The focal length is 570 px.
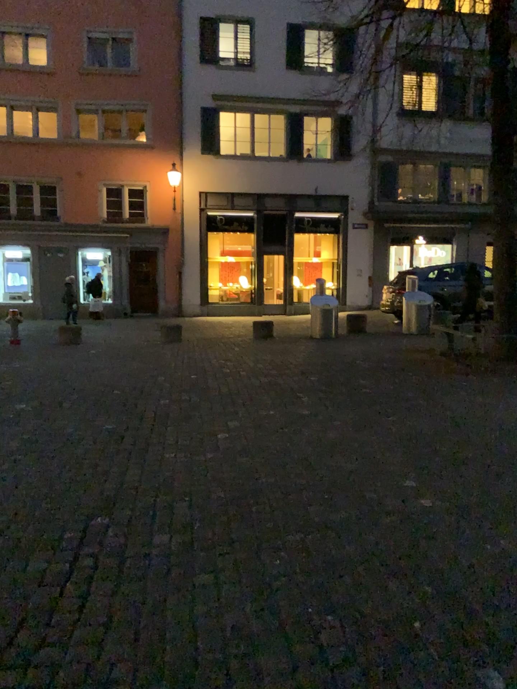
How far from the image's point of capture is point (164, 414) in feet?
16.3

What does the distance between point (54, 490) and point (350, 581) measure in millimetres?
1857

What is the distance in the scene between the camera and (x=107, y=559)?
2535mm

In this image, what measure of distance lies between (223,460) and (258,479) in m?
0.43

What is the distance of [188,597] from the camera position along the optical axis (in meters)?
2.24

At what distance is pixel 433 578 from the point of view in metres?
2.35

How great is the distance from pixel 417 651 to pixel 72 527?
68.5 inches

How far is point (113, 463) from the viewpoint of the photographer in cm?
379

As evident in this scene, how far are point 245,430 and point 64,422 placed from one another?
1.51m

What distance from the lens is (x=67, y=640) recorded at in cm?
198

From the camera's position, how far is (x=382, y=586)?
2295 millimetres

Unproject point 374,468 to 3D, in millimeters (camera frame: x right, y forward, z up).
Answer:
(751, 3662, -844)

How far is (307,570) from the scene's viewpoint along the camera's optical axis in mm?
2420

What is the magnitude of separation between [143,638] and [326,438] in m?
2.51

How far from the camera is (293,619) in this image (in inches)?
82.4

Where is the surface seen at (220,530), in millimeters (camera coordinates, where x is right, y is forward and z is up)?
(-180, 2807, -952)

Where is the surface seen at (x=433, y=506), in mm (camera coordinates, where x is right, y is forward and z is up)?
(950, 3076, -912)
